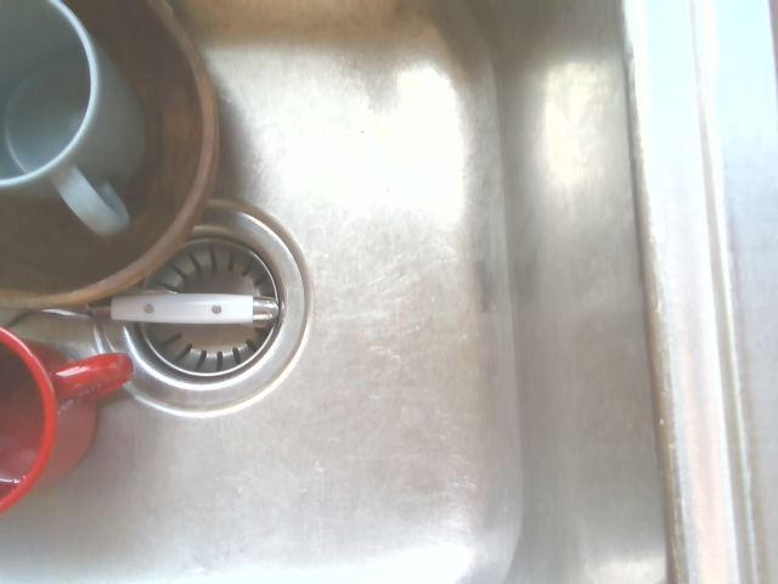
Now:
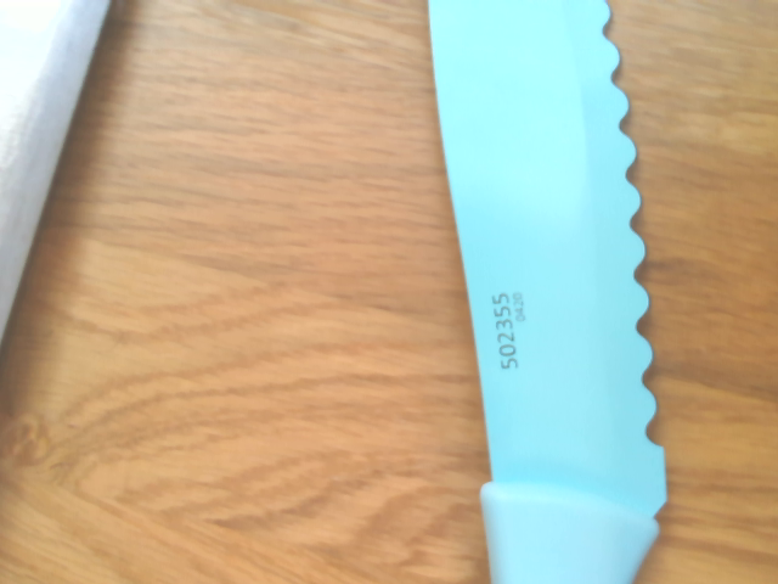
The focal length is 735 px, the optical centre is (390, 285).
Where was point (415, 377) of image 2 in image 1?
out of view
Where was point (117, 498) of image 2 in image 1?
out of view
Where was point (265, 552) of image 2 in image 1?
out of view
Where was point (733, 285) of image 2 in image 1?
out of view
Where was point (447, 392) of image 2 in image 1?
out of view
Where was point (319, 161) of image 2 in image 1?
out of view
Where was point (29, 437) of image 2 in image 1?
out of view
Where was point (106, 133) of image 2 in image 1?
out of view
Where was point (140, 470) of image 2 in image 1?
out of view
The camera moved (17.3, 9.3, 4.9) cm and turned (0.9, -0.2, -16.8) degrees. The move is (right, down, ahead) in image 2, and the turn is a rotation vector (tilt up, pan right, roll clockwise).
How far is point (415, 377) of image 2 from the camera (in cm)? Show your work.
Match in image 1: out of view, so can't triangulate
Estimated depth ≈ 14.7 cm
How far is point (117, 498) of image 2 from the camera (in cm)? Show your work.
Match in image 1: out of view, so can't triangulate
Estimated depth ≈ 14.5 cm
